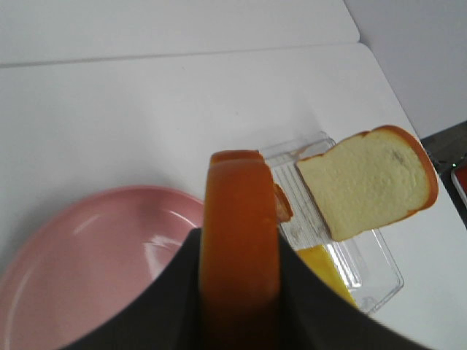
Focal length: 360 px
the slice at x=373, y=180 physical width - 13.1 cm.
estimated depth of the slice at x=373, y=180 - 38.1 cm.
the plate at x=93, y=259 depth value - 28.6 cm.
